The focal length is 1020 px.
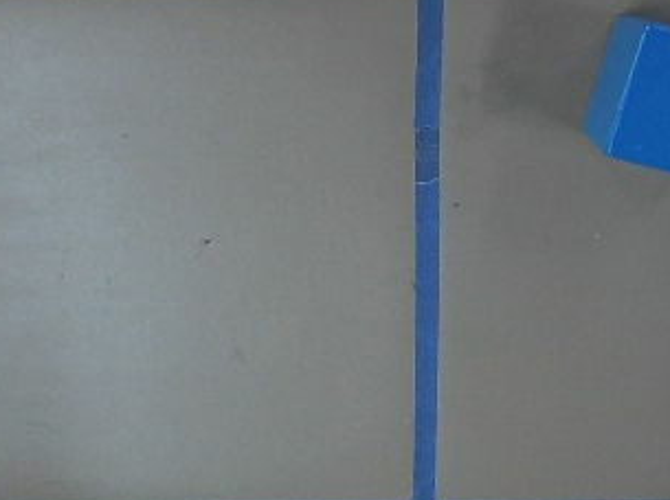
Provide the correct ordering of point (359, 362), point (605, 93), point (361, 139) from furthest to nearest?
point (359, 362) → point (361, 139) → point (605, 93)

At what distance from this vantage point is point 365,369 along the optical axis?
1.467 ft

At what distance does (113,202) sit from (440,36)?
0.151 meters

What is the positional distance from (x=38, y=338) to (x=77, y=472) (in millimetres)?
66

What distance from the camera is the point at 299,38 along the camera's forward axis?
0.409m

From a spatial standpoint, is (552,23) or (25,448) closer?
(552,23)

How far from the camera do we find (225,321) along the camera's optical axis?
17.50 inches

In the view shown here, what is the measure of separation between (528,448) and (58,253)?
0.728 ft

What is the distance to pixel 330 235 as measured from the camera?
43.1cm

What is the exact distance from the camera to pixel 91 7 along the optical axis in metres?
0.411

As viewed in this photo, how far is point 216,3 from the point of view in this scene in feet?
1.336

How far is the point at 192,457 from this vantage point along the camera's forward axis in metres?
0.464

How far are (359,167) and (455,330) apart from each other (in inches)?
3.25

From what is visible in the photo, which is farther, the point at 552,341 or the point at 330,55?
the point at 552,341

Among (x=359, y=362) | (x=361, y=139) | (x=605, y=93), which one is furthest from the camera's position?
(x=359, y=362)

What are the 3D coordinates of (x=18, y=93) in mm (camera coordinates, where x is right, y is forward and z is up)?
(-127, 422, 63)

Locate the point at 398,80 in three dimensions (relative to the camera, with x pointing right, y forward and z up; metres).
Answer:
(0.026, 0.411, 0.068)

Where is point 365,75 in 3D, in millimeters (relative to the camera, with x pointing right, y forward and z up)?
(12, 412, 70)

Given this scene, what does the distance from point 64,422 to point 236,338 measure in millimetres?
88

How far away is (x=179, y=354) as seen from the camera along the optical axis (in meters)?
0.450

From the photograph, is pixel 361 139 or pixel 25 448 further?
pixel 25 448

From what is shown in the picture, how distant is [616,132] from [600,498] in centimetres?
18.5

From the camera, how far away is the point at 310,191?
1.399 feet
